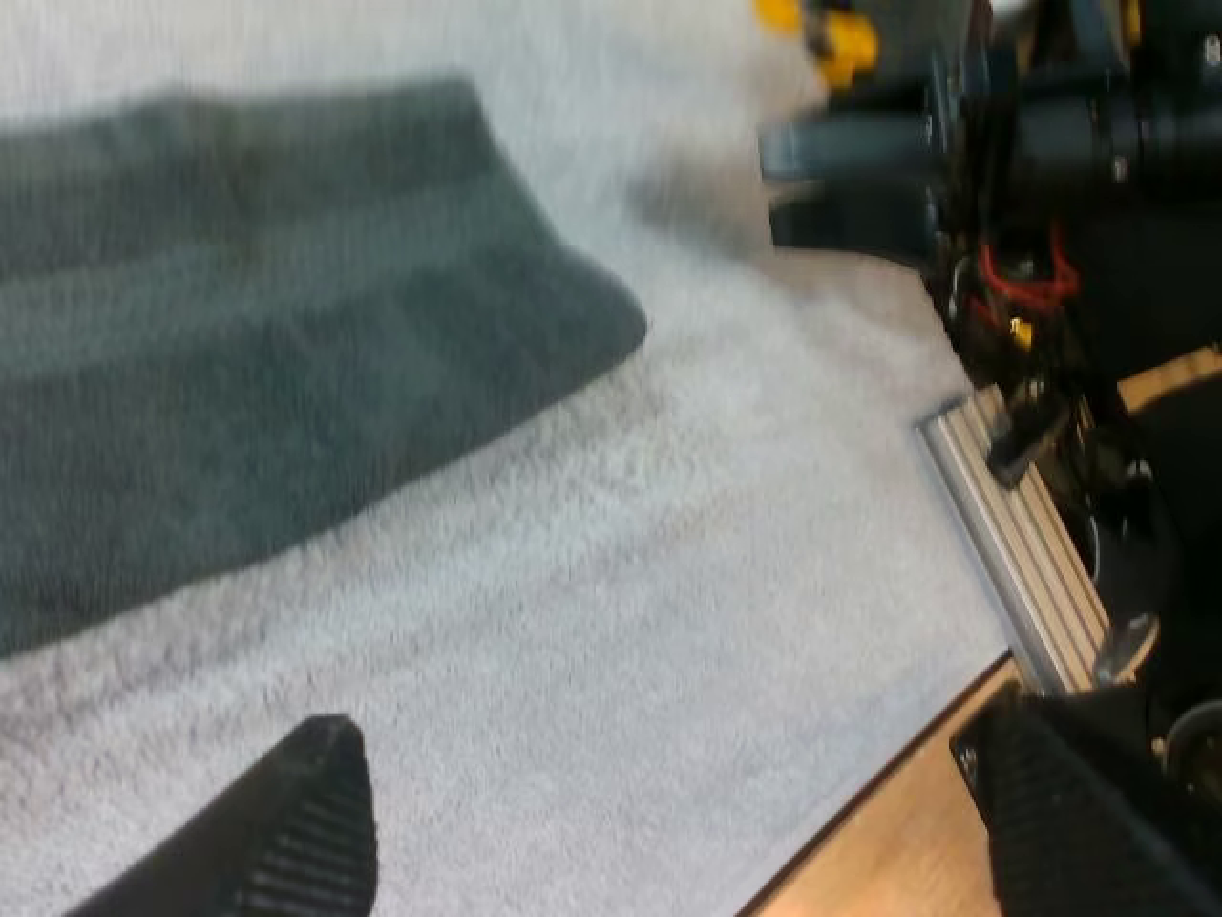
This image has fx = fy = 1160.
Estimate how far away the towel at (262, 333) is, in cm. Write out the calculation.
Physical size ≈ 14.2 cm
Edge pixels: (174, 101), (335, 522)
Apparent size = √((335 - 174)² + (522 - 101)²) = 451 px
Depth = focal length · physical size / apparent size = 1160 · 14.2 / 451 = 36.5 cm
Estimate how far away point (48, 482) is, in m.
0.300
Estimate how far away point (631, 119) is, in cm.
52.9
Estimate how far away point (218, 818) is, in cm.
8.1
